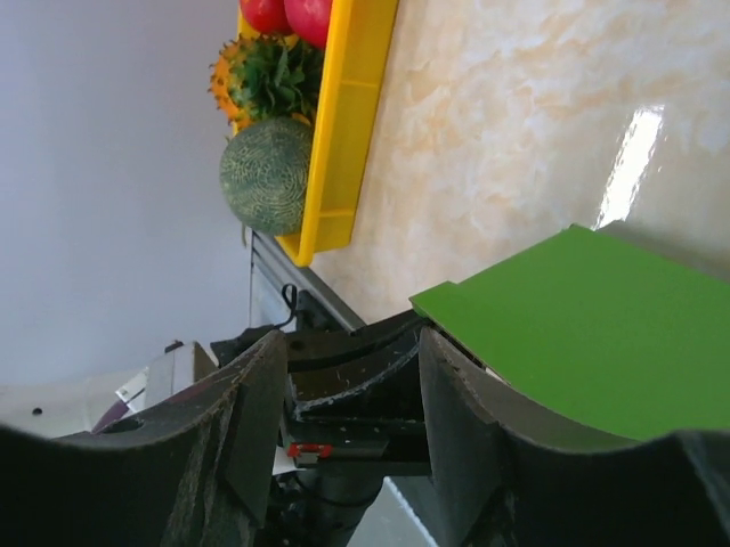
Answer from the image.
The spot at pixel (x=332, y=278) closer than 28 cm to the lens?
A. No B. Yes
A
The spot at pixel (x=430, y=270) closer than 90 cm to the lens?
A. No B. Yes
B
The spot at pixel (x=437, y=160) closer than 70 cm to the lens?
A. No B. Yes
B
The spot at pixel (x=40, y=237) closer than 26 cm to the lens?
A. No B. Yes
A
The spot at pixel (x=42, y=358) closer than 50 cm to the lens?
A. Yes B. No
B
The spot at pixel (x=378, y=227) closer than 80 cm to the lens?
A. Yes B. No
A
